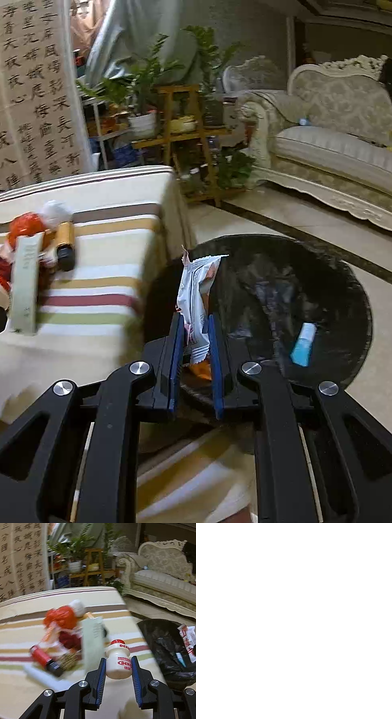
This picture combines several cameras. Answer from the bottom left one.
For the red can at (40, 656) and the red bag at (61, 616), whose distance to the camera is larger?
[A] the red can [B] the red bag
[B] the red bag
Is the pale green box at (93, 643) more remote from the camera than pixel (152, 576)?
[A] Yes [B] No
[B] No
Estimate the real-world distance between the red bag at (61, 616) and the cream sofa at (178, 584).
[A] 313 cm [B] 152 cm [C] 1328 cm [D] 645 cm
[B] 152 cm
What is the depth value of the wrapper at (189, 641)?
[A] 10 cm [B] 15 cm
[B] 15 cm
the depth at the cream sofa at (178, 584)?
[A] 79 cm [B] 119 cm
[B] 119 cm
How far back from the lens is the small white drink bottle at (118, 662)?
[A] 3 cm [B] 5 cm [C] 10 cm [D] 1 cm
[C] 10 cm
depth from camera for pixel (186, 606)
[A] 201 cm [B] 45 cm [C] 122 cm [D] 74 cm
[C] 122 cm
